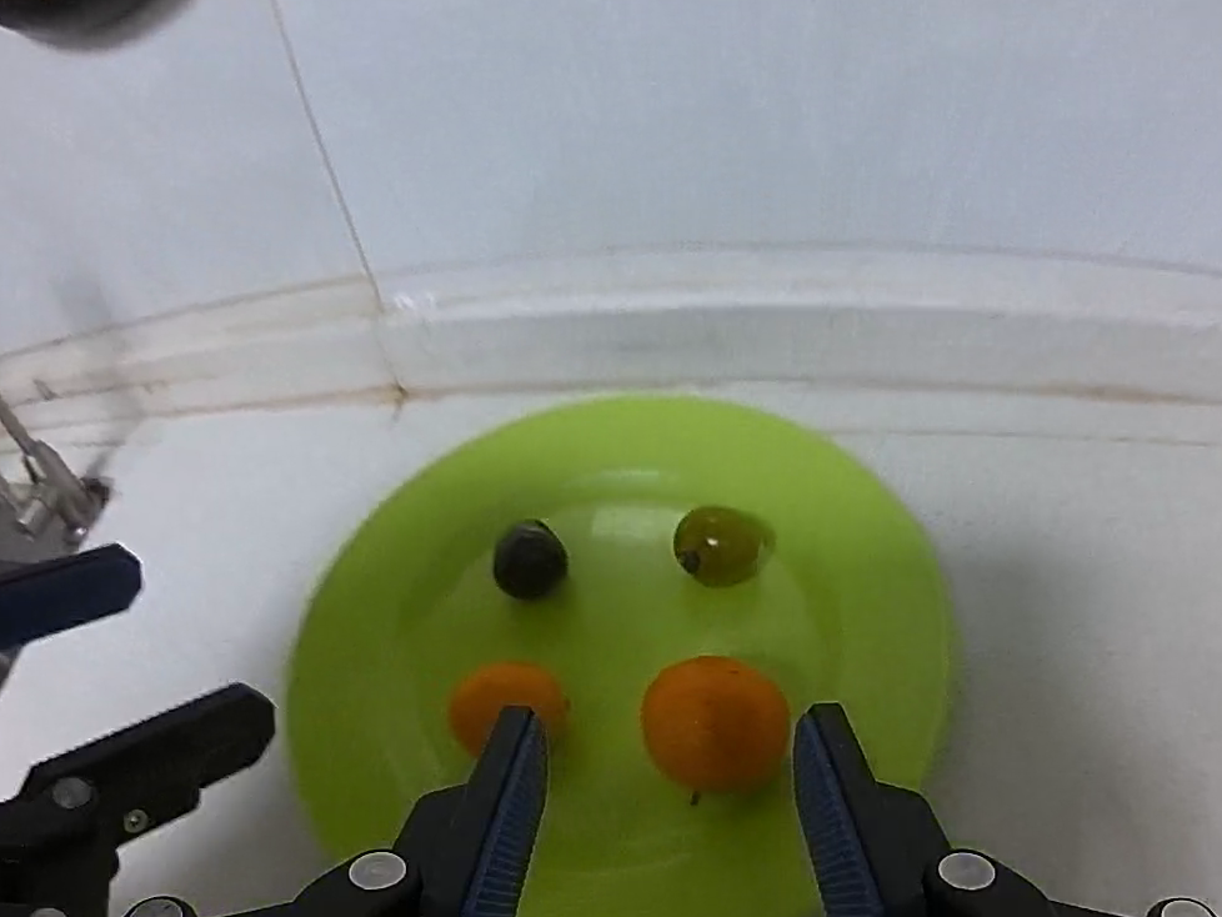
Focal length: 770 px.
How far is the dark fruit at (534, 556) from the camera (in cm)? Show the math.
Real size: about 2.6 cm
Edge pixels: (501, 589), (555, 536)
Apparent size = sqrt((555 - 501)^2 + (589 - 536)^2) = 76 px
Distance from the camera = focal length * real size / apparent size = 770 * 2.6 / 76 = 26.3 cm
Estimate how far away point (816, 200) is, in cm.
28.3
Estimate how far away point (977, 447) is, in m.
0.297
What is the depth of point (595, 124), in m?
0.270
